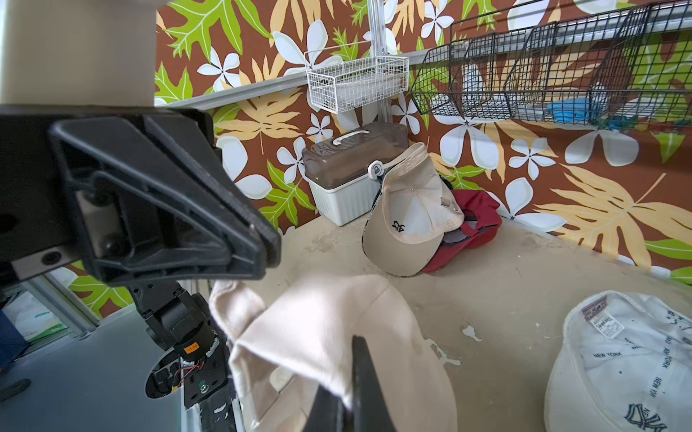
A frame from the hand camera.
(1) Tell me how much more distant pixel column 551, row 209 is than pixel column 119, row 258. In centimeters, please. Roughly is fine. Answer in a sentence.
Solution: It's 48cm deeper.
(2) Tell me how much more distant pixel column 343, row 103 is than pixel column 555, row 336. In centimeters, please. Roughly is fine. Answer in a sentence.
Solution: It's 24cm deeper.
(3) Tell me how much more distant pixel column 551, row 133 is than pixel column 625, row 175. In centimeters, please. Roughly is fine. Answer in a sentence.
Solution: It's 7cm deeper.
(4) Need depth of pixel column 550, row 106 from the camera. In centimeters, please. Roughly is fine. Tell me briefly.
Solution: Roughly 41cm from the viewpoint.
